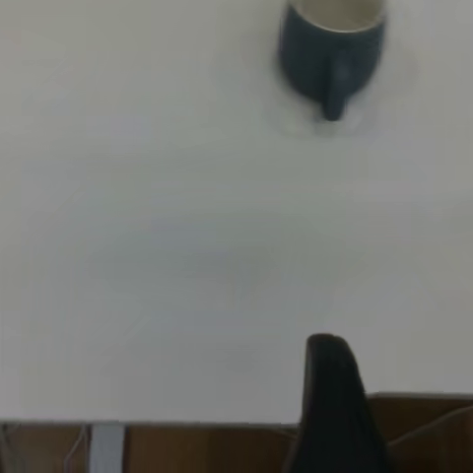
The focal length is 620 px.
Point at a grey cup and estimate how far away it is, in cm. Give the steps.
Position in the image: (330, 48)
Endpoints: (277, 53), (381, 53)
Apparent size = 381 − 277 = 104 px
Real size ≈ 9.1 cm
Distance from the camera = focal length × real size ÷ apparent size = 620 × 9.1 ÷ 104 = 54.2 cm
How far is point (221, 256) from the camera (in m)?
0.513
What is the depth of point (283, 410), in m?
0.096
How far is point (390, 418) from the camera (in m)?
1.235
